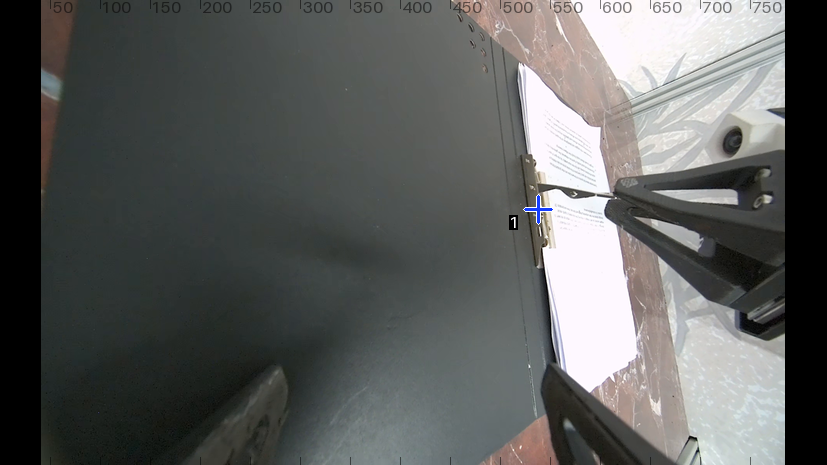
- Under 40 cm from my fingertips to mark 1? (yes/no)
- Yes
